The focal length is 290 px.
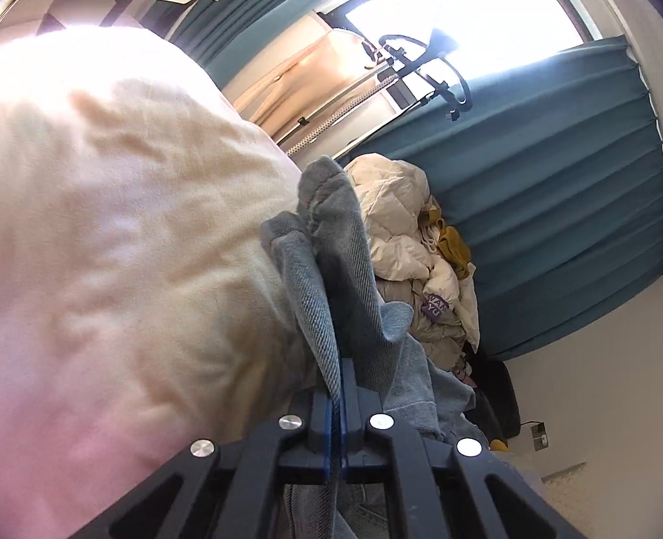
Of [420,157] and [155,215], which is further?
[420,157]

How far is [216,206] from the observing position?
192mm

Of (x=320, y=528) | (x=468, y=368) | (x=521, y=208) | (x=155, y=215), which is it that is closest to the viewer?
(x=320, y=528)

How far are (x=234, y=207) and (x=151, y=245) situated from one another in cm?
7.6

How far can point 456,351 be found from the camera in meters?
1.068

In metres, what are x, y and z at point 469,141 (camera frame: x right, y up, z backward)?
(0.599, 0.571, -1.051)

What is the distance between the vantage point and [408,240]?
917mm

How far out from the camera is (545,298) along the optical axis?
4.480 ft

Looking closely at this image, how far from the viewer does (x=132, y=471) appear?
3.11 inches

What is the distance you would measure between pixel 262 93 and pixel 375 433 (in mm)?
1026

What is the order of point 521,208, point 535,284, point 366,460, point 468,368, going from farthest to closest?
point 468,368
point 535,284
point 521,208
point 366,460

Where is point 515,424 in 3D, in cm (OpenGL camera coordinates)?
(107.6, -86.8, -120.9)

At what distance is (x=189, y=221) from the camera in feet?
0.559

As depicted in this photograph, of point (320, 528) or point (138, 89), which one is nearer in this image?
point (320, 528)

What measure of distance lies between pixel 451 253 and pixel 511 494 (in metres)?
0.974

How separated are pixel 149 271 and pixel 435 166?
4.103ft

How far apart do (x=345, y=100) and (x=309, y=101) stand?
12.9 cm

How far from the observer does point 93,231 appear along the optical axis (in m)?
0.114

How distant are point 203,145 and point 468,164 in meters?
1.217

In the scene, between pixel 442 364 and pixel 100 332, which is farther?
pixel 442 364

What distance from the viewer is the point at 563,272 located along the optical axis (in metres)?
1.249

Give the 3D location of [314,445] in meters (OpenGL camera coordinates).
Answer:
(-0.005, -0.050, -0.070)

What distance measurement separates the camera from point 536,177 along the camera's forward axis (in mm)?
1046
